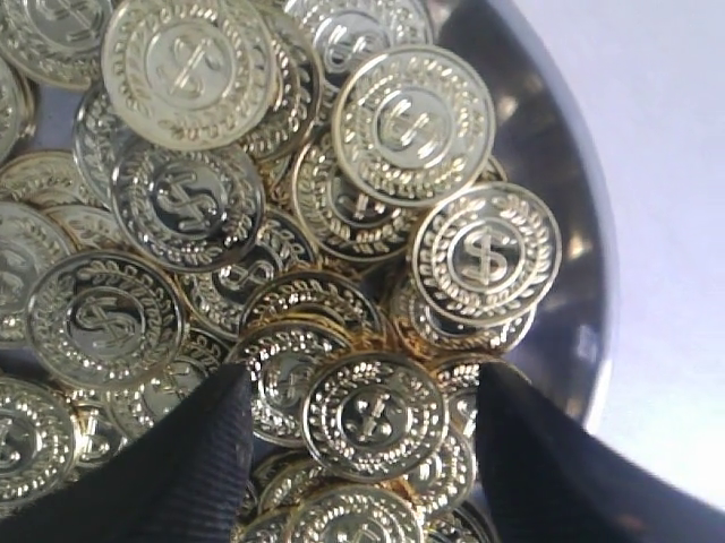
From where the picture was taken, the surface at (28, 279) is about 5 inches away.
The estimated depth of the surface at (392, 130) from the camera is 5 inches.
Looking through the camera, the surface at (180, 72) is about 4 inches away.
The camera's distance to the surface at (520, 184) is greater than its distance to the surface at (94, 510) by 2 inches.
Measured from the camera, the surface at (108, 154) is 5 inches away.
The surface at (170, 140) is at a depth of 4 inches.
